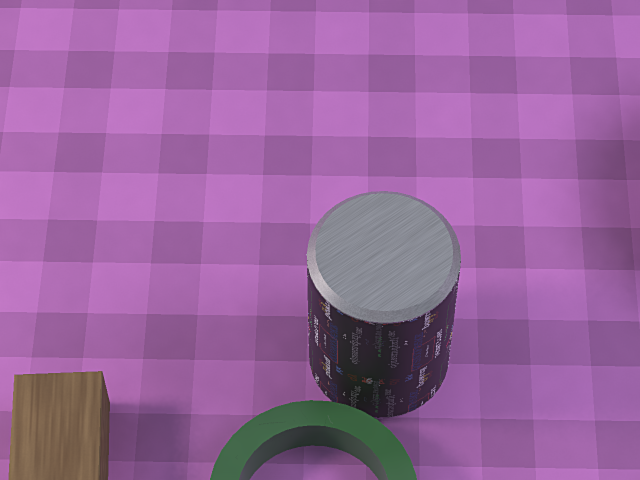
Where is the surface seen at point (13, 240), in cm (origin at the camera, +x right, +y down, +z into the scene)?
(-17.0, 0.0, 97.3)

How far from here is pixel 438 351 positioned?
0.875m

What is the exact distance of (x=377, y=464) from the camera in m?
0.884

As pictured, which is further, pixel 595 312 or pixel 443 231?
pixel 595 312

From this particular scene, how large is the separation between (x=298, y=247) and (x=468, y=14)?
0.632ft

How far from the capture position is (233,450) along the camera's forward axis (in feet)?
2.883

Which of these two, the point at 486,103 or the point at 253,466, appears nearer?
the point at 253,466

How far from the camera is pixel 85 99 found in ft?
3.359

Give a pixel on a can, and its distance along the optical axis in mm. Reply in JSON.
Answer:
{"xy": [381, 302], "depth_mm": 824}

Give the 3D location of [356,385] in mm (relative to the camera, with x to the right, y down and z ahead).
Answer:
(18, 73, 883)

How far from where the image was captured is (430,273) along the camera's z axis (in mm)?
833

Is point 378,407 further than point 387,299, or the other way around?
point 378,407

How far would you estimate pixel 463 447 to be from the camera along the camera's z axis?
2.971 feet

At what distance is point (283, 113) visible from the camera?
101.8cm

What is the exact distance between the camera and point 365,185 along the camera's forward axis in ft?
3.252

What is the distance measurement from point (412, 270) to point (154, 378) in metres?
0.172

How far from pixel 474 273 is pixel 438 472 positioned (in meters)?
0.121

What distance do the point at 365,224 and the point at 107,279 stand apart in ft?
0.592
